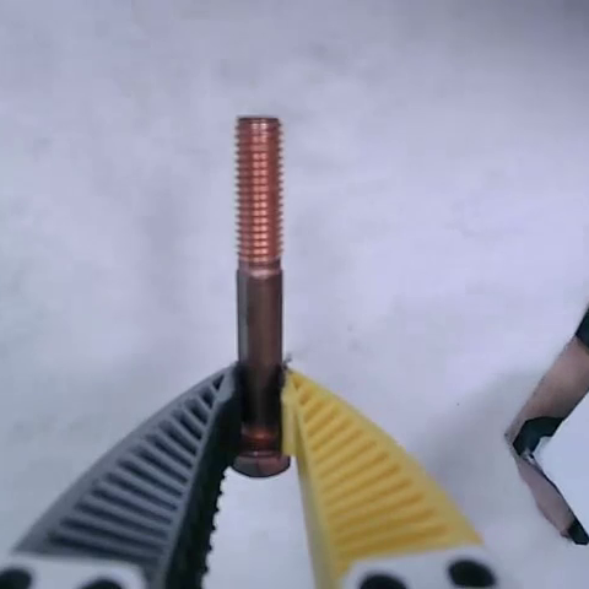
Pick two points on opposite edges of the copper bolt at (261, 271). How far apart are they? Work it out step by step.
Physical size ~ 7.7 cm
Endpoints: (261, 117), (261, 477)
Size in the image = 477 - 117 = 360 px
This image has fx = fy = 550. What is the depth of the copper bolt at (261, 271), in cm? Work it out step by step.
Depth = focal length * physical size / size in the image = 550 * 7.7 / 360 = 11.8 cm
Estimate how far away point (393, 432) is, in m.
0.215
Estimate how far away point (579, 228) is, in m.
0.185
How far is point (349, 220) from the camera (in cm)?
18.0
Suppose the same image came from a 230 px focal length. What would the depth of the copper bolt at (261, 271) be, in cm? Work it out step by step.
Depth = focal length * physical size / size in the image = 230 * 7.7 / 360 = 4.9 cm
